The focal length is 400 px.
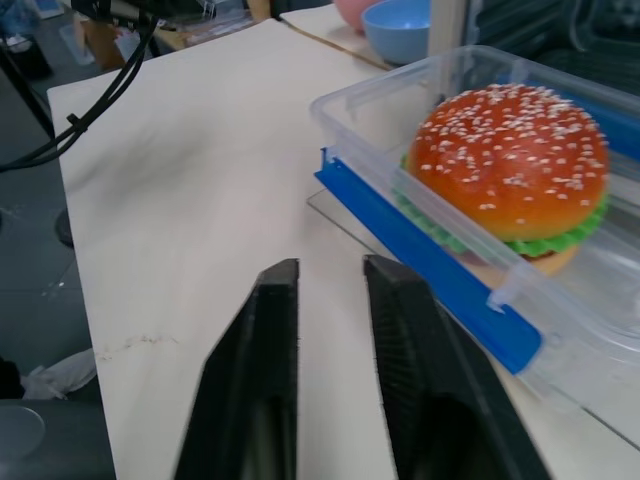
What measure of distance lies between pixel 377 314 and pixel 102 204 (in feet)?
1.149

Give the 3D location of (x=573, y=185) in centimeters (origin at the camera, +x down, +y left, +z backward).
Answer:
(-2.5, -12.2, -18.5)

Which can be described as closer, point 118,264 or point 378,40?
point 118,264

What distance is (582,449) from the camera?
0.544 ft

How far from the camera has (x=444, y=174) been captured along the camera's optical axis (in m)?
0.200

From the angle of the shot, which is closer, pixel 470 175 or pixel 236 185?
pixel 470 175

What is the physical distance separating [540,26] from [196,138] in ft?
1.121

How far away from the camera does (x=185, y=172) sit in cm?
37.9

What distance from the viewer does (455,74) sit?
1.014 ft

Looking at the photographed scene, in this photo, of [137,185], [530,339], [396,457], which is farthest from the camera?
[137,185]

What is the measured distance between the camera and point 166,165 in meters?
0.394

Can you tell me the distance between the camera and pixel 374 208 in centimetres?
23.1

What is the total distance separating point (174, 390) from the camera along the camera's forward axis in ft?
0.721

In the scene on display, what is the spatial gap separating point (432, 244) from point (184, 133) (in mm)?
332

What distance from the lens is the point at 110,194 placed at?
0.373 meters

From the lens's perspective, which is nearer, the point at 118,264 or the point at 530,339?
the point at 530,339

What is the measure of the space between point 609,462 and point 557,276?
0.322 feet

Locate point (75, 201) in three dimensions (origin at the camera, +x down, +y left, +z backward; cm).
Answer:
(-3.5, 22.4, -37.1)

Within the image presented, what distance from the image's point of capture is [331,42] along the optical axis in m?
0.573

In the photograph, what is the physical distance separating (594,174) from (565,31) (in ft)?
0.804

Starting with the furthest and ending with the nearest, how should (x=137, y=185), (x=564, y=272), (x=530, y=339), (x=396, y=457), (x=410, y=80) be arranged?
(x=137, y=185) > (x=410, y=80) > (x=564, y=272) > (x=530, y=339) > (x=396, y=457)

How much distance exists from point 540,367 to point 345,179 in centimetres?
14.5

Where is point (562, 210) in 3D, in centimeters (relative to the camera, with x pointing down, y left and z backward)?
(-1.3, -11.7, -18.5)
